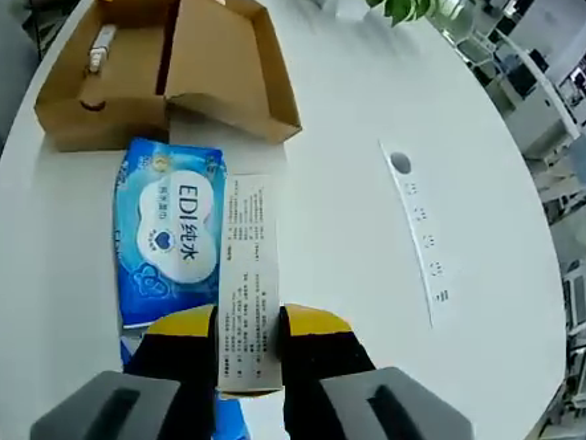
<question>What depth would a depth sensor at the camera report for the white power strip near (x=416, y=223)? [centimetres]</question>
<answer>37.8</answer>
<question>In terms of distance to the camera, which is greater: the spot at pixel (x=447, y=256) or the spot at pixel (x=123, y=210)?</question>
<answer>spot at pixel (x=447, y=256)</answer>
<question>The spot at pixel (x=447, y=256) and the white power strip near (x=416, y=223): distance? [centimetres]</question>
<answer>7.5</answer>
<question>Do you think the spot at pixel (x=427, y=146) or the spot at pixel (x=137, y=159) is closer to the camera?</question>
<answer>spot at pixel (x=137, y=159)</answer>
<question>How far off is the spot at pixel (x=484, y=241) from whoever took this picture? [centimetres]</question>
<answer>41.8</answer>
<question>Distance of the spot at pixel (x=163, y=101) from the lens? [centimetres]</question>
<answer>22.7</answer>
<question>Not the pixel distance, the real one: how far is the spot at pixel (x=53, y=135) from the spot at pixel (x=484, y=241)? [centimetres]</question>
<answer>66.3</answer>
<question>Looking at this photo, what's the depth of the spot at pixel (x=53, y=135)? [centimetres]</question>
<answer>21.9</answer>
